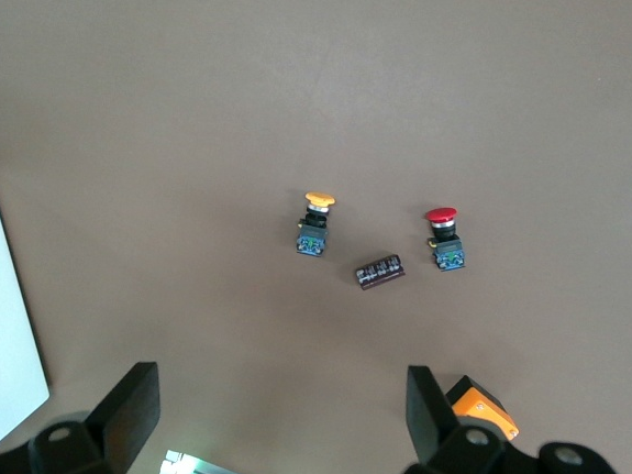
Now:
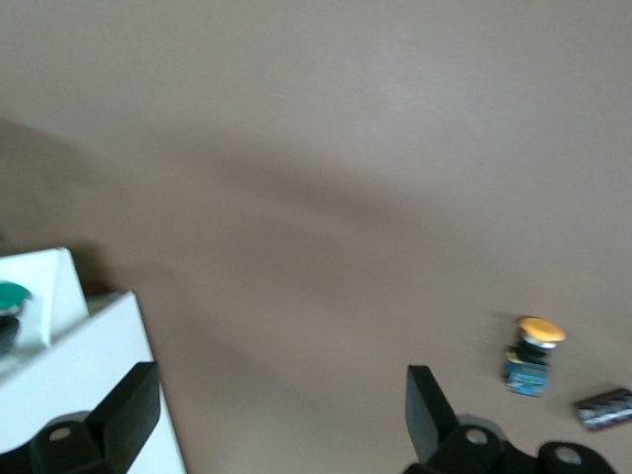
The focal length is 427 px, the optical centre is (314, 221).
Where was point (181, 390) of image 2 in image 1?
[32, 262]
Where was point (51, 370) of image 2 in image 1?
out of view
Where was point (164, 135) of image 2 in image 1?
[15, 29]
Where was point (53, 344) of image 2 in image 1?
out of view
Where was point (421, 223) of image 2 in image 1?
[226, 110]
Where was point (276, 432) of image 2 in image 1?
[114, 300]
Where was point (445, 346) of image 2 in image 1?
[251, 219]
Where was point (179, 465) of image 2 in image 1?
[29, 331]
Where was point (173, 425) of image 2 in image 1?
[25, 295]
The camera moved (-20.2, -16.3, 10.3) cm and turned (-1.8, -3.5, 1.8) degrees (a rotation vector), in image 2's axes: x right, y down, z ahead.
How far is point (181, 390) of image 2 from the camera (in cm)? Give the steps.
Match in image 1: (32, 262)
Lens distortion: small
Without the rotation = (32, 262) rotated by (1.8, 3.5, -1.8) degrees = (70, 255)
Parallax in y = 255 - 390 = -135 px
Pixels from centre = 255 - 221 = 34 px
Depth = (focal length * move down - pixels from centre * move ahead) / parallax = (427 * (-16.3) - 34 * 10.3) / (-135) = (-6960.1 - 350.2) / (-135) = -7310.3 / (-135) = 54.2 cm
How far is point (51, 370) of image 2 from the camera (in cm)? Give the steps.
Match in image 1: out of view, so can't triangulate
Depth: about 36.5 cm
